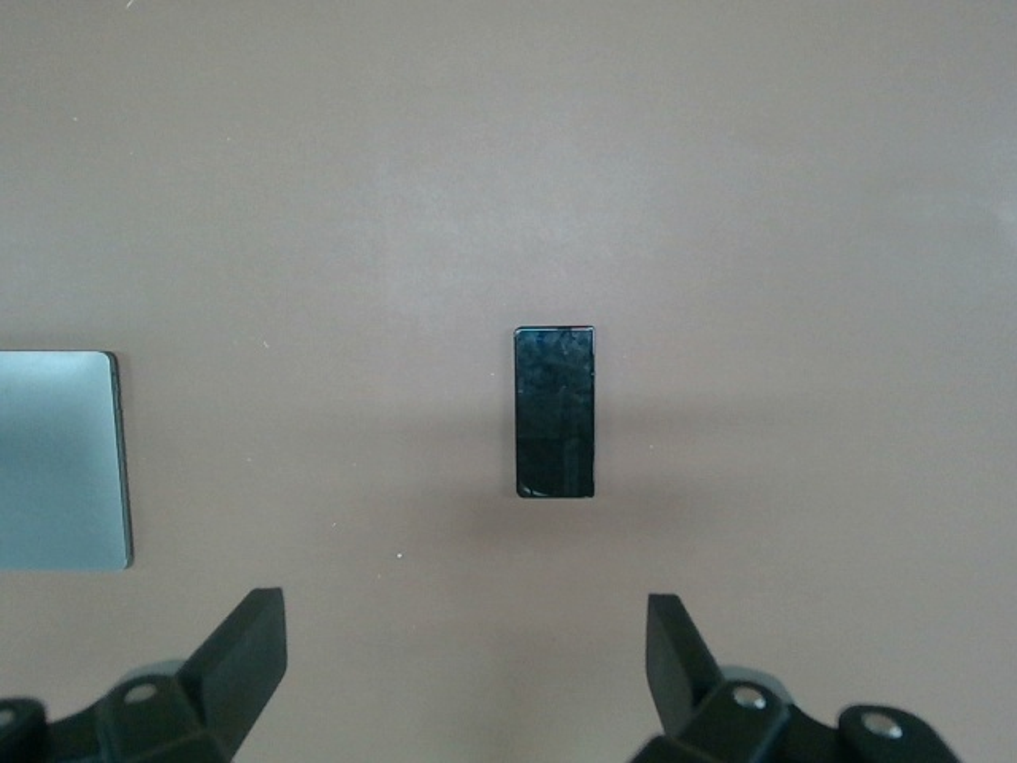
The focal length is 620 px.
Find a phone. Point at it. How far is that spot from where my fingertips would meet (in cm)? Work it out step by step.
Where the fingertips would meet: pixel (472, 607), depth ≈ 16.4 cm
Phone: pixel (552, 353), depth ≈ 55.7 cm
Forward = object depth − fingertip depth = 55.7 − 16.4 = 39.3 cm
Right of the fingertips ≈ 4.7 cm
Down from the fingertips ≈ -8.7 cm
Distance = √(forward² + right² + down²) = √(39.3² + 4.7² + (-8.7)²) = 40.5 cm
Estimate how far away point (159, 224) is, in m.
0.558
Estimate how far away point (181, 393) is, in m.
0.575
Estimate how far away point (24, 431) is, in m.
0.577
